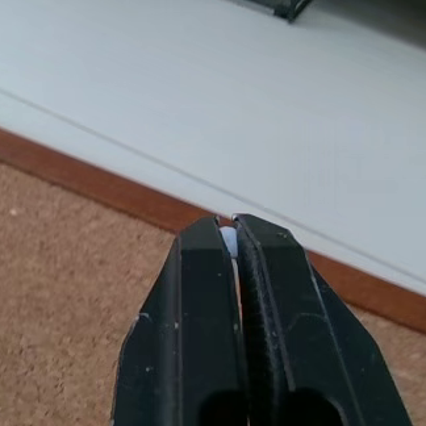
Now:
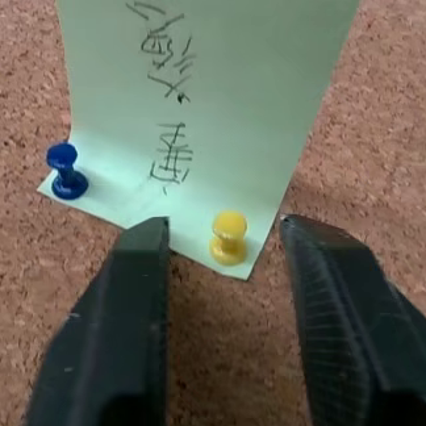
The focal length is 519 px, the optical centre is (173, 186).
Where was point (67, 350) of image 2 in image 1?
on the gripper
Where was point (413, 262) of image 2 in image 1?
out of view
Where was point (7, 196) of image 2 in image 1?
out of view
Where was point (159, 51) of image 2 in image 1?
out of view
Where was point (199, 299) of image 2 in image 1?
out of view
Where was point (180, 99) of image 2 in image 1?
out of view
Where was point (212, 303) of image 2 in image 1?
out of view
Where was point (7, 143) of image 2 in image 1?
out of view
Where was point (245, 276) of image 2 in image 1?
out of view
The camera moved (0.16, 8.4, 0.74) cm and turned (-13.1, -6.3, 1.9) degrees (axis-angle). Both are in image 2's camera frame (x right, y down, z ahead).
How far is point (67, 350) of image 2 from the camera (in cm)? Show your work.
In image 1: it moves with the camera, so can't triangulate
Estimated depth ≈ 6.7 cm
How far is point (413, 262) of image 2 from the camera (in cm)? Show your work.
In image 1: out of view, so can't triangulate
Estimated depth ≈ 10.9 cm
